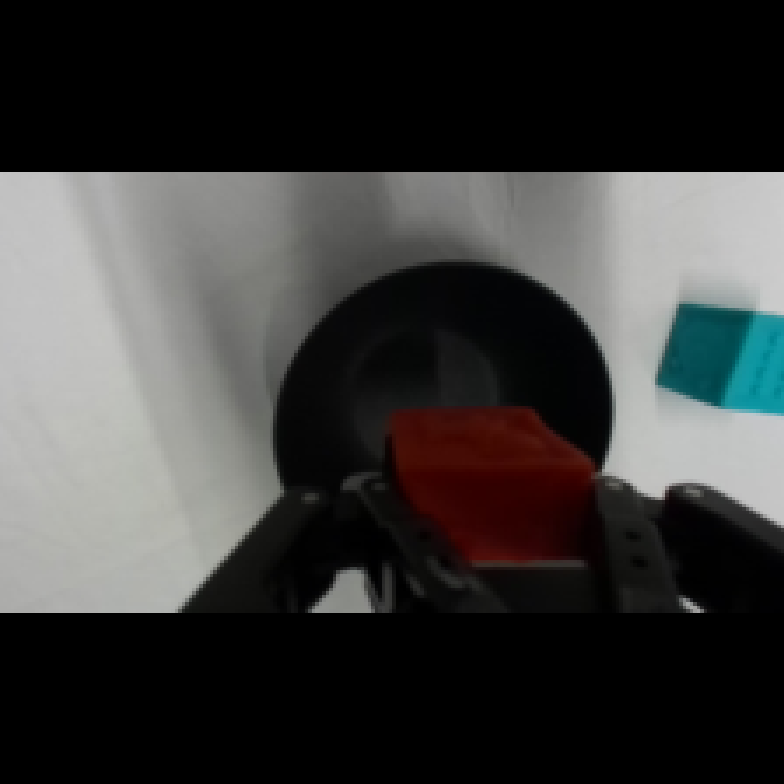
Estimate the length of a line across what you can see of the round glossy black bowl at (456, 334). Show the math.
Physical size ≈ 15.5 cm
Opposite edges: (284, 384), (605, 358)
Apparent size = √((605 − 284)² + (384 − 358)²) = 322 px
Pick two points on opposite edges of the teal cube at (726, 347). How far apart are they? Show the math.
Physical size ≈ 5.0 cm
Opposite edges: (719, 404), (731, 313)
Apparent size = √((731 − 719)² + (404 − 313)²) = 92 px
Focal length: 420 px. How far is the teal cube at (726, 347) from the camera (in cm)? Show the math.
Depth = focal length × physical size ÷ apparent size = 420 × 5.0 ÷ 92 = 22.8 cm
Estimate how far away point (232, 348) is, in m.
0.25
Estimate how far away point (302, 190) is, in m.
0.23
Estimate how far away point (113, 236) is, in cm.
22.9
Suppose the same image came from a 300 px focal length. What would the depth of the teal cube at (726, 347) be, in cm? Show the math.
Depth = focal length × physical size ÷ apparent size = 300 × 5.0 ÷ 92 = 16.3 cm
